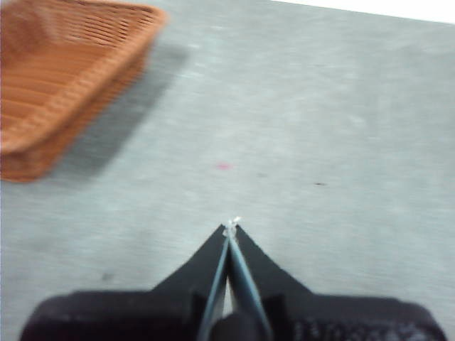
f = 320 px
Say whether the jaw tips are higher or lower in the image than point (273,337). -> higher
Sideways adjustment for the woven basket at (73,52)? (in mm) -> left 202 millimeters
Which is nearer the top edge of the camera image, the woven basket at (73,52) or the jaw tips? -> the woven basket at (73,52)
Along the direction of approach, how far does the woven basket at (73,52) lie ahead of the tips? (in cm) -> 32.1 centimeters
